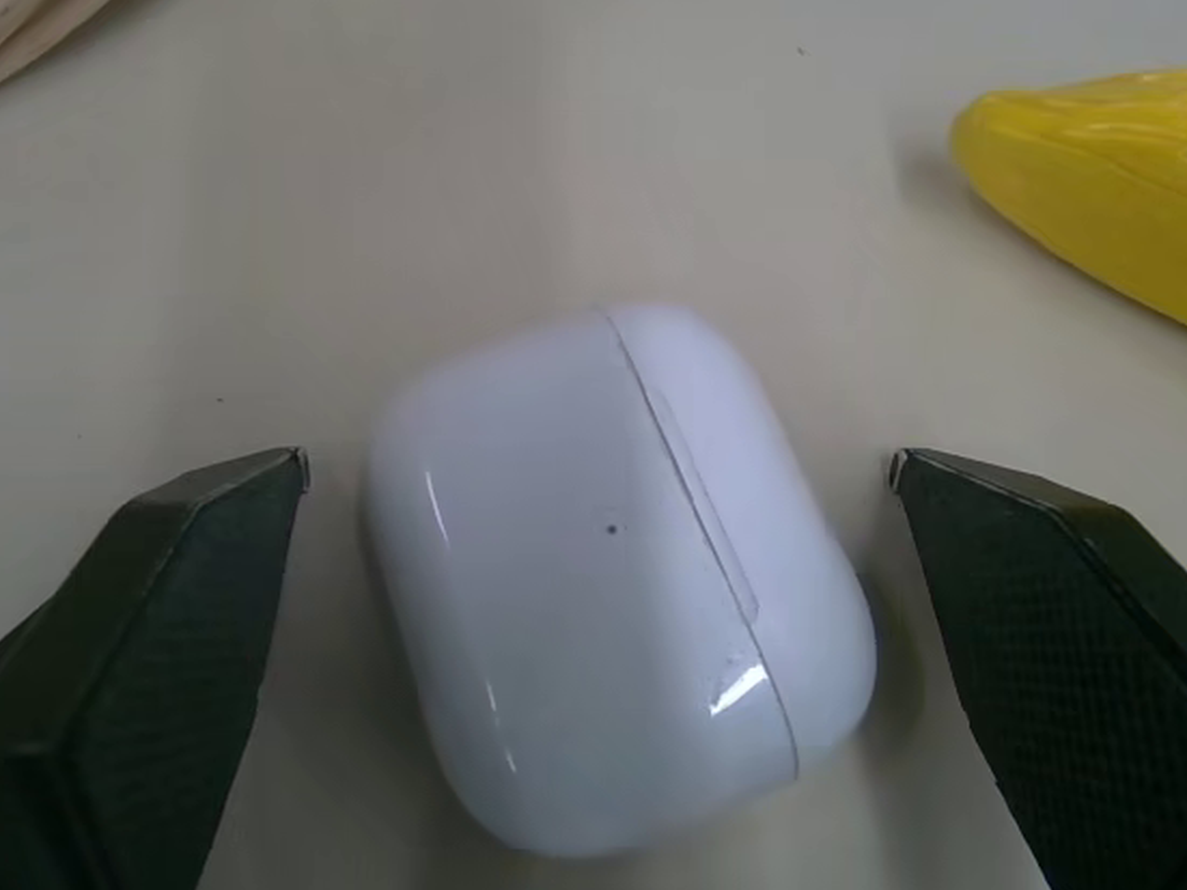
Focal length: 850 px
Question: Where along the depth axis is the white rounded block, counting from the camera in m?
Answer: It's about 0.079 m away.

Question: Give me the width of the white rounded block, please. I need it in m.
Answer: Best guess: 0.044 m.

